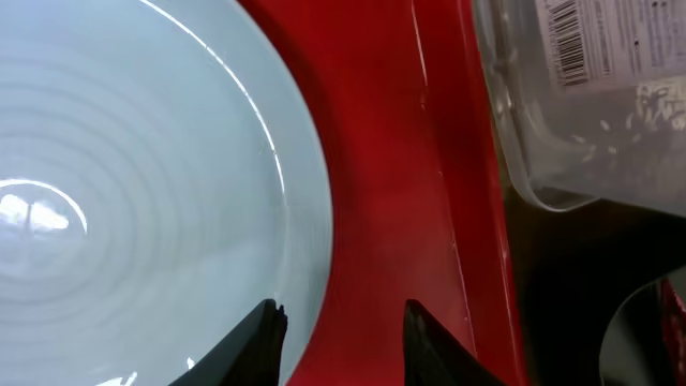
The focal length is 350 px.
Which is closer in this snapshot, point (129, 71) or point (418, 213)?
point (129, 71)

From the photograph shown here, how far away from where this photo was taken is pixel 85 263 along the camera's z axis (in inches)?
4.51

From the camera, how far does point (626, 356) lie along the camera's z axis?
0.632 ft

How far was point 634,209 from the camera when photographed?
0.18m

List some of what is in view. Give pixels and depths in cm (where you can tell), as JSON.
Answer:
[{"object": "light blue plate", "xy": [129, 193], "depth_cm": 11.4}, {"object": "clear tub", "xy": [580, 107]}]

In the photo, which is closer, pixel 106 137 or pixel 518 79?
pixel 106 137

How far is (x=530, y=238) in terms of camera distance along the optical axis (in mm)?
163

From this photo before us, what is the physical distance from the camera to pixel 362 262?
14.1 centimetres

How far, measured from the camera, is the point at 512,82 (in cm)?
14.3

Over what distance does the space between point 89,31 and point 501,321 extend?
182 millimetres

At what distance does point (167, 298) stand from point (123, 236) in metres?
0.03

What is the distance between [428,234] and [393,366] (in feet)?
0.20

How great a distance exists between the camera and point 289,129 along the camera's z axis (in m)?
0.11

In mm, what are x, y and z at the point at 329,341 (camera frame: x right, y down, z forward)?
(-6, 60, 142)

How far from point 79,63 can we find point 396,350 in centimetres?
15.4

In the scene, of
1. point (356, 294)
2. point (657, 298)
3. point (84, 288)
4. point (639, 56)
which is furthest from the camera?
point (657, 298)

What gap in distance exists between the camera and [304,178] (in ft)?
0.38

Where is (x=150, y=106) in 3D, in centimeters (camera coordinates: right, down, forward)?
(-5.9, -2.7, 10.6)
